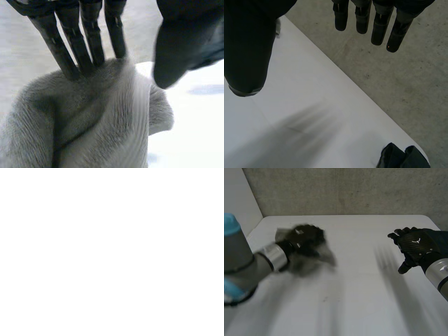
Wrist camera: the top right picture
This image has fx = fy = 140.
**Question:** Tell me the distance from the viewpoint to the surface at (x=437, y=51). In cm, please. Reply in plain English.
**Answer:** Seen from the camera, the surface at (x=437, y=51) lies at a depth of 56.8 cm.

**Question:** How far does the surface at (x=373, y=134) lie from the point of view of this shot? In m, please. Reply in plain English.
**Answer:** The distance between the lens and the surface at (x=373, y=134) is 0.452 m.

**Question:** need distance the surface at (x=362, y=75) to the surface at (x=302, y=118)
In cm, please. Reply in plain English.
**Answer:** From the surface at (x=362, y=75) to the surface at (x=302, y=118) it is 47.8 cm.

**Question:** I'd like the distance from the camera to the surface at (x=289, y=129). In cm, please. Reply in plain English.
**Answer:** The camera sees the surface at (x=289, y=129) at a depth of 26.6 cm.

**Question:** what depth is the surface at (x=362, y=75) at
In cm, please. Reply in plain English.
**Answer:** The estimated depth of the surface at (x=362, y=75) from the camera is 71.9 cm.

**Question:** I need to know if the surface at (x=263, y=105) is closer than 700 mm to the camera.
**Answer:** Yes

